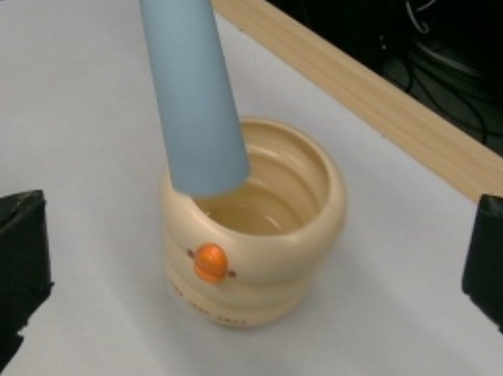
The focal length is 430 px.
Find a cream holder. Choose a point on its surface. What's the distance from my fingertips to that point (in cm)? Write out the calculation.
Where the fingertips would meet: at (246, 197), depth ≈ 11.2 cm
Cream holder: at (261, 275), depth ≈ 20.7 cm
Ahead = object depth - fingertip depth = 20.7 - 11.2 = 9.5 cm
Right of the fingertips ≈ 1.5 cm
Down from the fingertips ≈ 4.4 cm
Total distance = sqrt(ahead^2 + right^2 + down^2) = sqrt(9.5^2 + 1.5^2 + 4.4^2) = 10.6 cm
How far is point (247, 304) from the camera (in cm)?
23.6
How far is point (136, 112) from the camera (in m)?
0.39
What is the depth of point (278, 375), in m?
0.26
